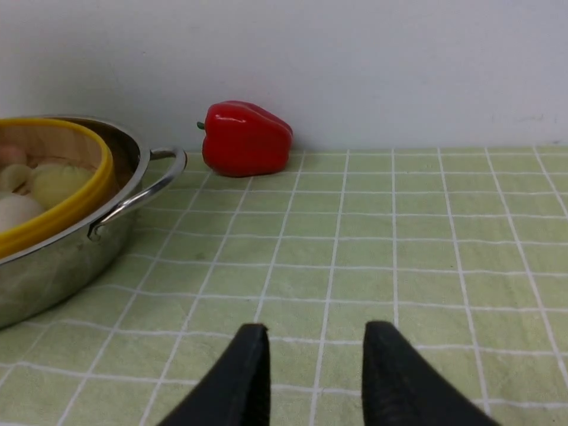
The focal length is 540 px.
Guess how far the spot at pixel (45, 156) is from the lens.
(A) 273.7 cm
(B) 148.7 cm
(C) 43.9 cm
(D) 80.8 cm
(C)
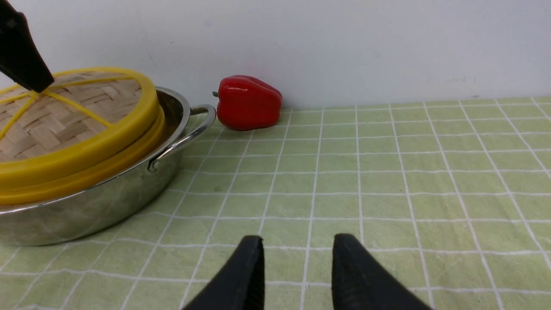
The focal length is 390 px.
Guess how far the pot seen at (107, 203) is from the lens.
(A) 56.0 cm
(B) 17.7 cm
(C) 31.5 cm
(C)
